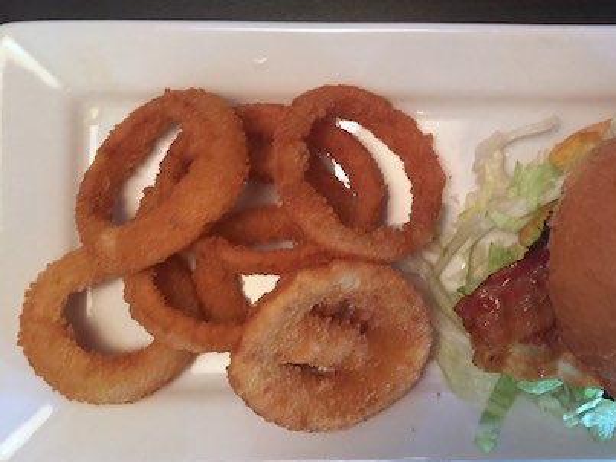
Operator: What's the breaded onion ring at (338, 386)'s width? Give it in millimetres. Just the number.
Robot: 74
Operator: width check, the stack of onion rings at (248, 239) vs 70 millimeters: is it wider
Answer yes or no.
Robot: Yes.
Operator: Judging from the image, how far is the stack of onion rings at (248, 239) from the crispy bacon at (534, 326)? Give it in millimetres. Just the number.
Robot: 114
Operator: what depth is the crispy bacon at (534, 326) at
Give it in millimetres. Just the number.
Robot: 410
